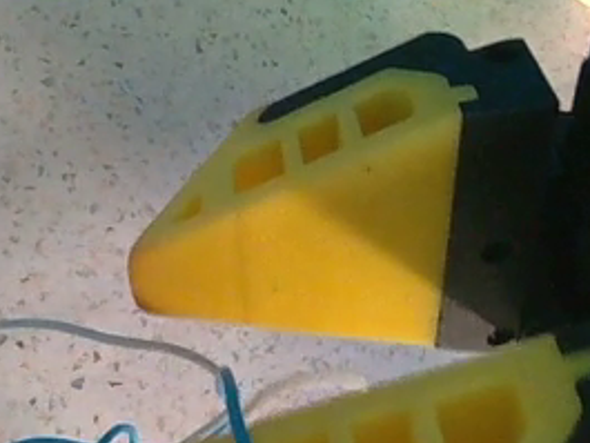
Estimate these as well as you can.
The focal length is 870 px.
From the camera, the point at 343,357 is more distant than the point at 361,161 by 7 inches.
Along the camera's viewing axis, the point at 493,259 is 6 inches out.
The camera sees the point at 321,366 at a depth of 12 inches.
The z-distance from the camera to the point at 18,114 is 10 inches.
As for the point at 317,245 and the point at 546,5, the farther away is the point at 546,5.
